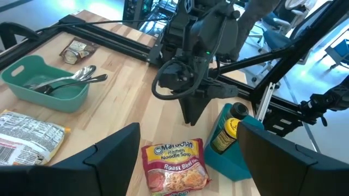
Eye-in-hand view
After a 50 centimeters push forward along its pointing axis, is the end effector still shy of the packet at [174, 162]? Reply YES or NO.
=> NO
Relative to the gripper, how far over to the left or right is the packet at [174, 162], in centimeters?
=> left 1.3
